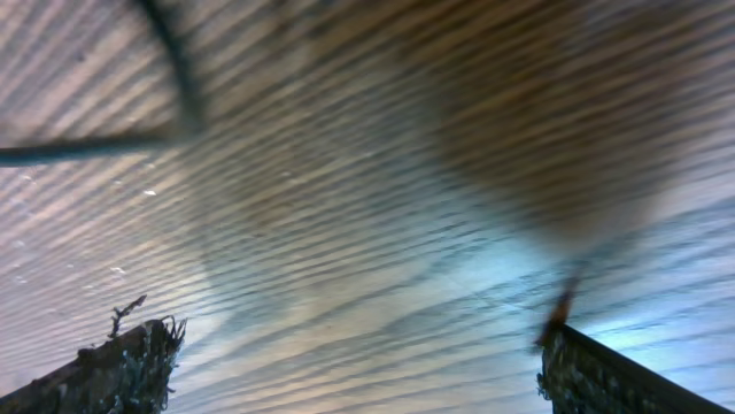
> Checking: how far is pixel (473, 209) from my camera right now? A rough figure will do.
8 cm
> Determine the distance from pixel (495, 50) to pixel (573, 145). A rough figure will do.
2 cm
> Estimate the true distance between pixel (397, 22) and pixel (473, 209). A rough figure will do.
4 cm
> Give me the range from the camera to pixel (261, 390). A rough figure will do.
15 cm
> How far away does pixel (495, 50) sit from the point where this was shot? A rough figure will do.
6 cm
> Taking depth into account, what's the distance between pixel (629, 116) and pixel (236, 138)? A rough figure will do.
8 cm
